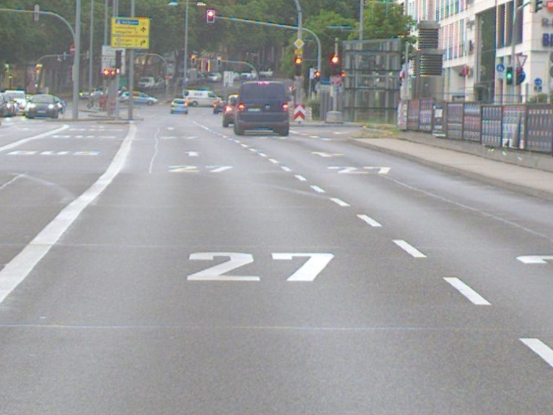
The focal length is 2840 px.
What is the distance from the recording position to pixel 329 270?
24.1 m

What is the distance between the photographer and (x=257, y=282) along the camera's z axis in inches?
880

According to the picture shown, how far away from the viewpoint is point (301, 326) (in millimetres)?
18108

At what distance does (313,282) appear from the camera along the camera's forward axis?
883 inches
